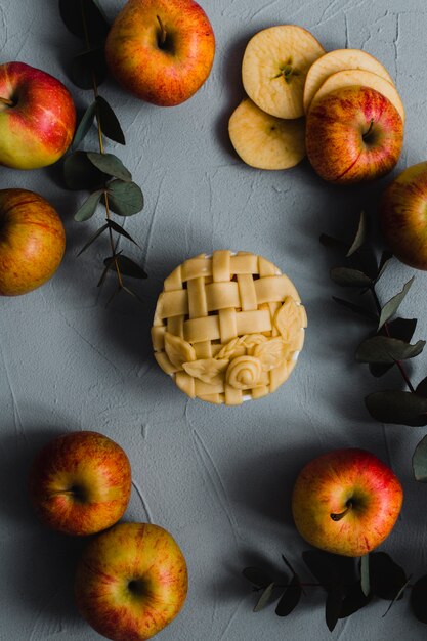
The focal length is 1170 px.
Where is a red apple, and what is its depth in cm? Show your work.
Location: (131, 582)
Opposite edges: (105, 636), (158, 525)
Span in the image = √((158 - 105)² + (636 - 525)²) = 123 px
Real span ≈ 8.2 cm
Depth = focal length × real span / span in the image = 1170 × 8.2 / 123 = 78.0 cm
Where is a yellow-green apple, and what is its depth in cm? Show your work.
Location: (346, 502)
Opposite edges: (294, 518), (400, 484)
Span in the image = √((400 - 294)² + (518 - 484)²) = 111 px
Real span ≈ 7.5 cm
Depth = focal length × real span / span in the image = 1170 × 7.5 / 111 = 79.1 cm
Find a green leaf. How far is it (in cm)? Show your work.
Location: (394, 304)
Opposite edges: (378, 328), (414, 276)
Span in the image = √((414 - 378)² + (328 - 276)²) = 63 px
Real span ≈ 4.2 cm
Depth = focal length × real span / span in the image = 1170 × 4.2 / 63 = 78.0 cm
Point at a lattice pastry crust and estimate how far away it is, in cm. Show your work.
Location: (227, 328)
Opposite edges: (184, 391), (270, 262)
Span in the image = √((270 - 184)² + (391 - 262)²) = 155 px
Real span ≈ 10.3 cm
Depth = focal length × real span / span in the image = 1170 × 10.3 / 155 = 77.7 cm
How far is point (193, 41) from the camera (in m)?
0.772
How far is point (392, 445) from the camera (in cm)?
83.2
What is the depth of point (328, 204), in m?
0.826
